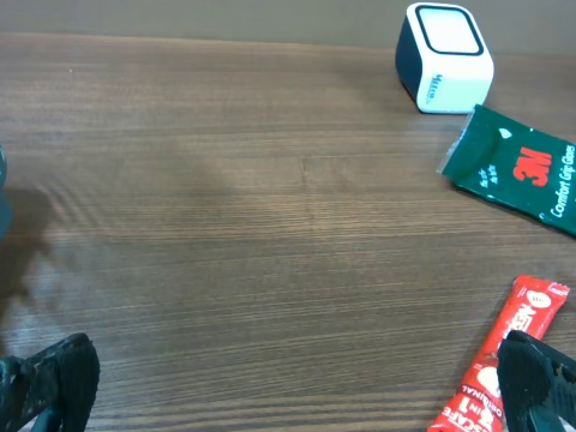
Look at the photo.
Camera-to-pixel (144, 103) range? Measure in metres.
0.425
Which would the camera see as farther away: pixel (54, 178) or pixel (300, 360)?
pixel (54, 178)
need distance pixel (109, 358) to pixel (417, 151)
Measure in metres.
0.330
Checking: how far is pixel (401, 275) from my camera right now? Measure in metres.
0.285
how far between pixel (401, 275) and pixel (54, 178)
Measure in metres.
0.293
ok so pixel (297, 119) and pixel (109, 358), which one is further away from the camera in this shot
pixel (297, 119)
